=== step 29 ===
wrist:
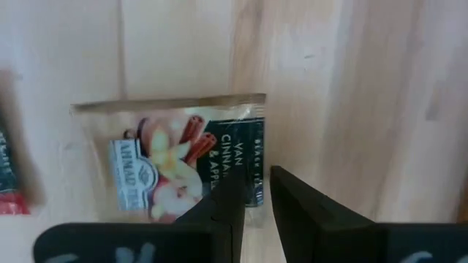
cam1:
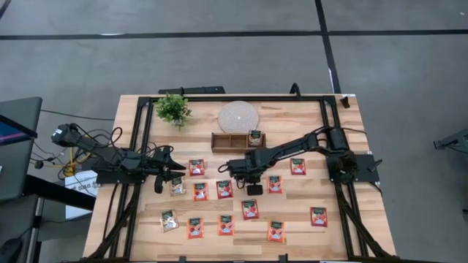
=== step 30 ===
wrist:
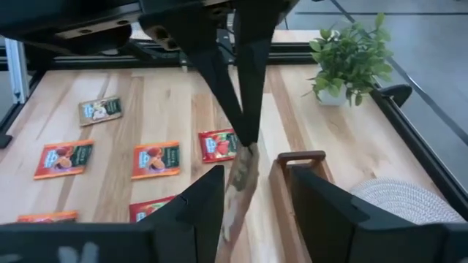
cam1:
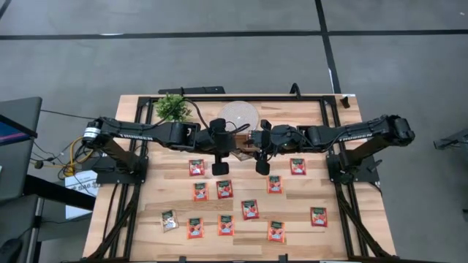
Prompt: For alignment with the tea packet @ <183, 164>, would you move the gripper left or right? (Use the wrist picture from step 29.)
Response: left

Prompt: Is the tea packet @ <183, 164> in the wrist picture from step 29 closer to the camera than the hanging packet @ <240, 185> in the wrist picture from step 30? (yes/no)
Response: yes

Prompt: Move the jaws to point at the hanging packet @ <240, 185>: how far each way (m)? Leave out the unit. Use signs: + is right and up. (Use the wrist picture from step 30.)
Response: [-0.008, -0.016]

